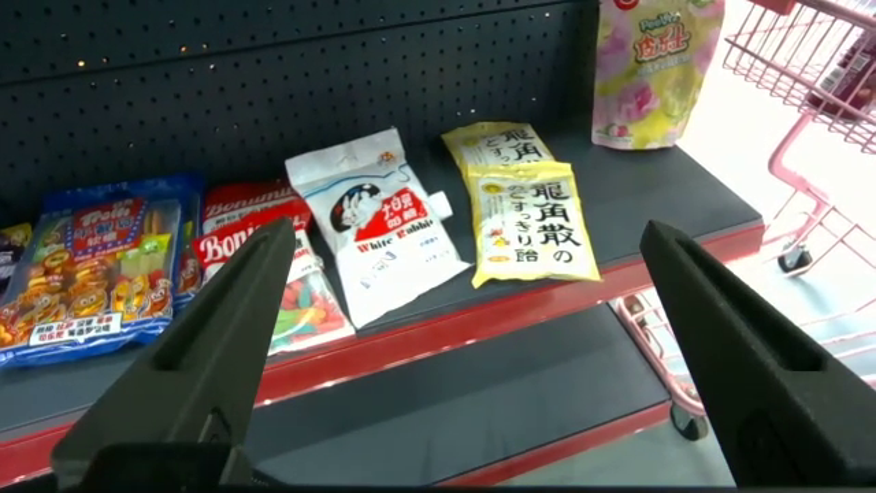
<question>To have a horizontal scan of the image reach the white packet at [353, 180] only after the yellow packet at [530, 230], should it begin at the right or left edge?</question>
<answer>Right.</answer>
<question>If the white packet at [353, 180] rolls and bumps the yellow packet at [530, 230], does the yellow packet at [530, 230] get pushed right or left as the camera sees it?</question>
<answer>Right.</answer>
